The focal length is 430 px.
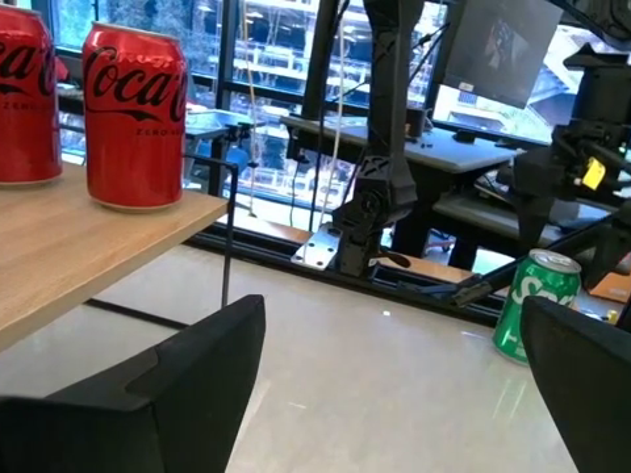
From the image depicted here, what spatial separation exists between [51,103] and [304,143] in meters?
0.73

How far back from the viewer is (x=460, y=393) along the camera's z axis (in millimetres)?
408

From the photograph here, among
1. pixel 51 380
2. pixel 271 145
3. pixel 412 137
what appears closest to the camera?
pixel 51 380

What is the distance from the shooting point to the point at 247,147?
7.900 feet

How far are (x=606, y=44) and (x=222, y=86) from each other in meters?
3.27

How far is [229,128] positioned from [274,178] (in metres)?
0.72

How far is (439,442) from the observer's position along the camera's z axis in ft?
1.14

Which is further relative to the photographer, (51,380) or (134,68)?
(51,380)

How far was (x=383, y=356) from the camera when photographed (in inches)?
17.61

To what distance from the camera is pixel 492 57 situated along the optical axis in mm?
805

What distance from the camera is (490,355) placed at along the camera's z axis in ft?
1.56

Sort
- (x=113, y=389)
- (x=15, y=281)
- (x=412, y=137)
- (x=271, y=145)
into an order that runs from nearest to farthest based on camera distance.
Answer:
(x=113, y=389) → (x=15, y=281) → (x=412, y=137) → (x=271, y=145)

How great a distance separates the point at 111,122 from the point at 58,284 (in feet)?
0.39

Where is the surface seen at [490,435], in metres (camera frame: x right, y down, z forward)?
(0.155, 0.175, 0.362)

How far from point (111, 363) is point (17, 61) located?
0.24 metres

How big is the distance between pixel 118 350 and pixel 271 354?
140 mm

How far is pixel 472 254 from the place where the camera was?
2.751ft

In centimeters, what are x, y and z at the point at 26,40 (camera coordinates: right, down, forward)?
(-18.9, -12.9, 29.1)

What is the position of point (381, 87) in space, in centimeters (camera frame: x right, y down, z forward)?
(7.9, -17.7, 50.2)

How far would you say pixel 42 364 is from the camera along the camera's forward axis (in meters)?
0.37

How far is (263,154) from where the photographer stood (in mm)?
2817

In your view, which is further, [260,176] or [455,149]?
[260,176]

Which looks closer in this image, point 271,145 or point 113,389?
point 113,389
